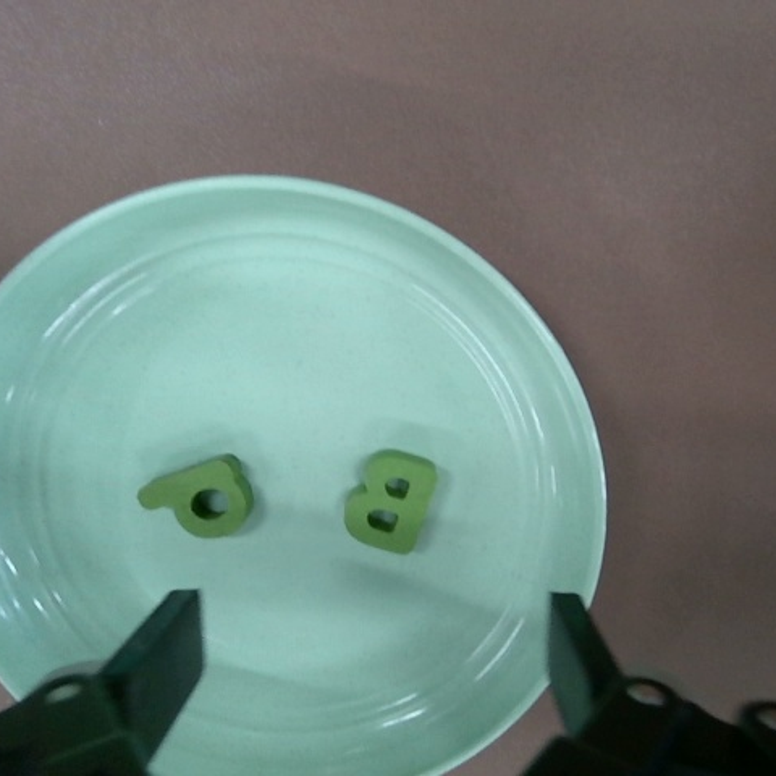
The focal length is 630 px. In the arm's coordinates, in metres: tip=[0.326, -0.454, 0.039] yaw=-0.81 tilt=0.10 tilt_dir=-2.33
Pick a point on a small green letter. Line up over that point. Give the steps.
Small green letter: at (385, 510)
Spot straight below the gripper: (382, 558)
Gap right in the picture ≈ 0.002 m
Gap up in the picture ≈ 0.021 m
Picture right, in the arm's axes = (cos(yaw), sin(yaw)) = (cos(-0.81), sin(-0.81)) = (0.689, -0.724)
Picture up, in the arm's axes = (-sin(yaw), cos(yaw)) = (0.724, 0.689)
Move = gap right × picture right + gap up × picture up = 0.002 × (0.689, -0.724) + 0.021 × (0.724, 0.689) = (0.017, 0.013) m
Goal = tip + move = (0.326, -0.454) + (0.017, 0.013) = (0.343, -0.441) m
Distance to move = √(0.017² + 0.013²) = 0.021 m
Lined up to begin with (within 0.02 m)? 0.021 ≥ 0.02, so no
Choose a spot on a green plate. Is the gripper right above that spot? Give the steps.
Green plate: at (288, 330)
Spot straight below the gripper: (382, 558)
Gap right in the picture ≈ -0.026 m
Gap up in the picture ≈ 0.076 m
Picture right, in the arm's axes = (cos(yaw), sin(yaw)) = (cos(-0.81), sin(-0.81)) = (0.689, -0.724)
Picture up, in the arm's axes = (-sin(yaw), cos(yaw)) = (0.724, 0.689)
Move = gap right × picture right + gap up × picture up = -0.026 × (0.689, -0.724) + 0.076 × (0.724, 0.689) = (0.037, 0.071) m
Goal = tip + move = (0.326, -0.454) + (0.037, 0.071) = (0.363, -0.383) m
Distance to move = √(0.037² + 0.071²) = 0.080 m
Lined up (within 0.02 m)? 0.080 ≥ 0.02, so no
